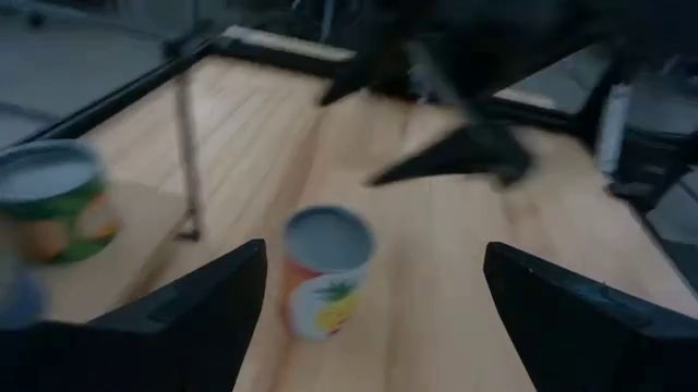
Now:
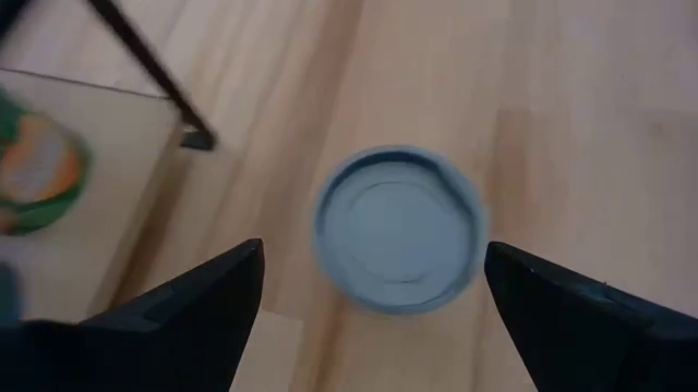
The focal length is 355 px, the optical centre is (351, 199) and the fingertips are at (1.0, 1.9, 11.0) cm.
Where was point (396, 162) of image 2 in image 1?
[330, 216]
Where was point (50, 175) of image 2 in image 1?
[102, 225]
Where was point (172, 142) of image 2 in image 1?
[175, 229]
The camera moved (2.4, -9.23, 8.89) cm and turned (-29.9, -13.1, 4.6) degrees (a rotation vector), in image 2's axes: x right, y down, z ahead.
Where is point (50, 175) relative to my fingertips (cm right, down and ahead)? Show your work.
Match in image 1: (102, 225)
Lens distortion: small
With the camera's turn undone = (102, 225) rotated by (29.9, 13.1, -4.6) degrees = (189, 54)
Shift in x = 189 - 50 = 139 px
Pixels from centre = 189 - 351 = -162 px
Depth = (focal length * move right - pixels from centre * move ahead) / shift = (355 * 2.4 - (-162) * 8.89) / 139 = (852 - (-1440.18)) / 139 = 2292.18 / 139 = 16.5 cm
Right of the camera ≈ -14.2 cm
Down from the camera ≈ -1.1 cm
Offset = (right, down, depth) - fingertips = (-14.2, -1.1, 16.5) - (1.0, 1.9, 11.0) = (-15.2, -3.0, 5.5) cm
Is that point where the fingertips would close? no
